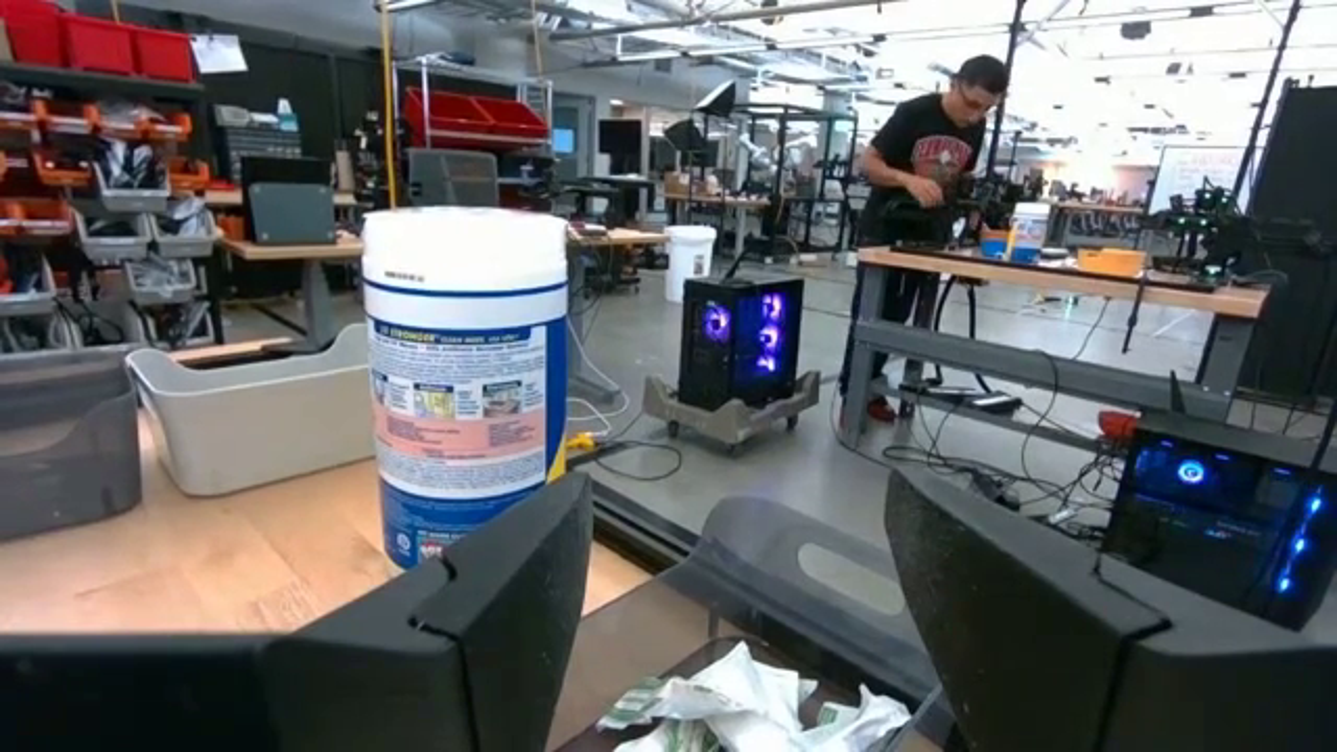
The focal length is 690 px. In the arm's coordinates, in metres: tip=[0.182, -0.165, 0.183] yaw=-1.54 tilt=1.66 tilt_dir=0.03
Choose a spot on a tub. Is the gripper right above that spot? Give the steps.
Tub: pixel (464, 381)
Where the gripper would land: below the picture
Offset right in the picture ≈ -0.112 m
Offset up in the picture ≈ 0.235 m
Picture right, in the arm's axes = (cos(yaw), sin(yaw)) = (cos(-1.54), sin(-1.54)) = (0.031, -1.000)
Picture up, in the arm's axes = (-sin(yaw), cos(yaw)) = (1.000, 0.031)
Move = offset right * picture right + offset up * picture up = -0.112 * (0.031, -1.000) + 0.235 * (1.000, 0.031) = (0.232, 0.119) m
New position = tip + move = (0.182, -0.165) + (0.232, 0.119) = (0.414, -0.046) m
Distance to move = sqrt(0.232^2 + 0.119^2) = 0.261 m
Lined up (within 0.02 m)? 0.261 >= 0.02, so no
